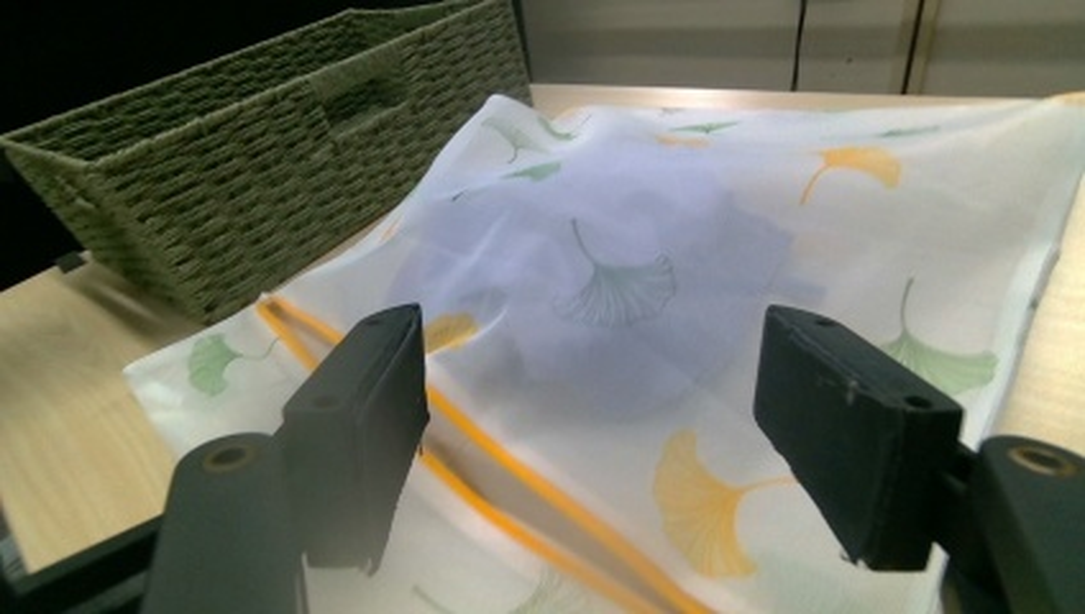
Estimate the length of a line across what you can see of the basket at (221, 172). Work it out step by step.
True span ≈ 41.1 cm
Edge pixels: (79, 239), (526, 77)
Span in pixels = √((526 - 79)² + (239 - 77)²) = 475 px
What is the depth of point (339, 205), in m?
0.434
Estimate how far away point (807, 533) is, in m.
0.184
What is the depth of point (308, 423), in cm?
6.7
